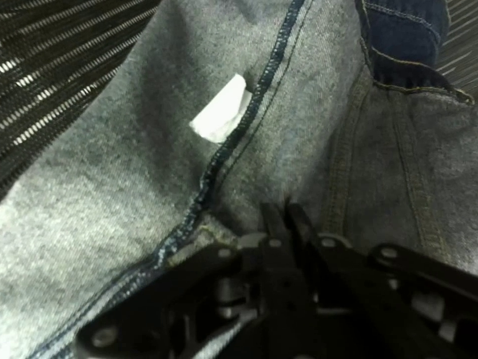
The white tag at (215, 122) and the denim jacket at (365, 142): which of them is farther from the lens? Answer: the denim jacket
